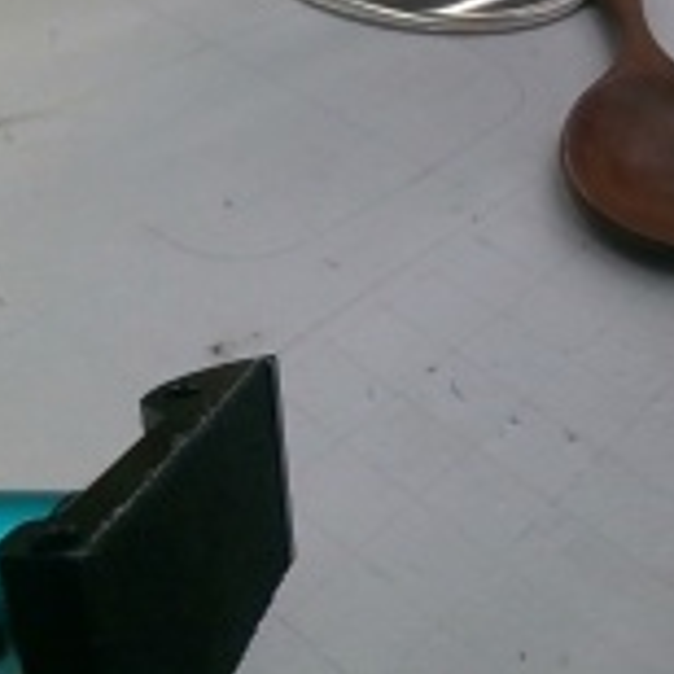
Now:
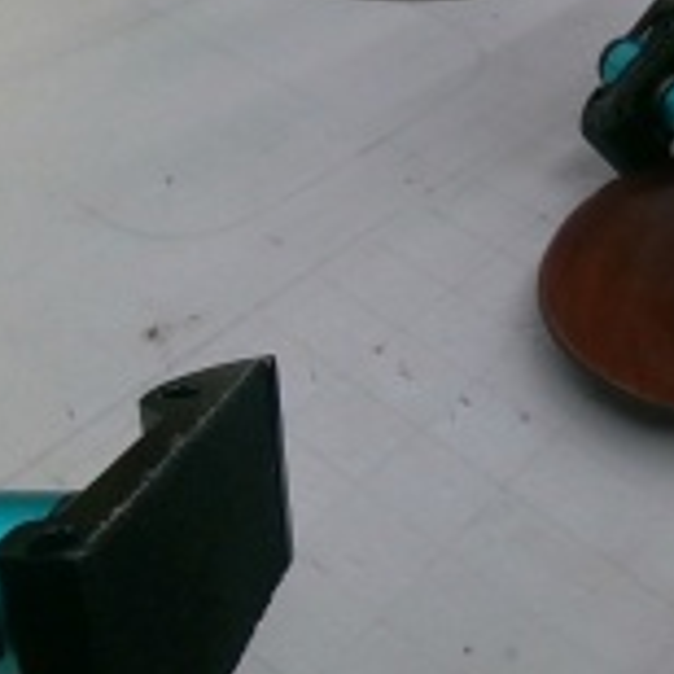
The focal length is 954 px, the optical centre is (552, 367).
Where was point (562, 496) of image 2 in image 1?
[609, 513]
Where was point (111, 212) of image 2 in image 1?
[174, 233]
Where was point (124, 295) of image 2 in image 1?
[189, 313]
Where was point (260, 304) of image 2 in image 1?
[318, 324]
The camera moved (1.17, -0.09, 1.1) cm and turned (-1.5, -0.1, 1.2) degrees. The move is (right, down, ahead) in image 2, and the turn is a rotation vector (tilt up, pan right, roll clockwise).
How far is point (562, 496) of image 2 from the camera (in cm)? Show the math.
Same point in image 1: (609, 513)
Lens distortion: small
Corrected for the turn = (609, 513) rotated by (1.5, 0.1, -1.2) degrees = (613, 486)
Shift in x = 613 - 562 = 51 px
Pixels from centre = 613 - 552 = 61 px
Depth = (focal length × move right - pixels from centre × move ahead) / shift = (954 × 1.17 - 61 × 1.1) / 51 = (1116.18 - 67.1) / 51 = 1049.08 / 51 = 20.6 cm
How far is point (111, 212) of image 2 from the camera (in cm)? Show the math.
Same point in image 1: (174, 233)
Lens distortion: small
Corrected for the turn = (174, 233) rotated by (1.5, 0.1, -1.2) degrees = (171, 216)
Shift in x = 171 - 111 = 60 px
Pixels from centre = 171 - 552 = -381 px
Depth = (focal length × move right - pixels from centre × move ahead) / shift = (954 × 1.17 - (-381) × 1.1) / 60 = (1116.18 - (-419.1)) / 60 = 1535.28 / 60 = 25.6 cm
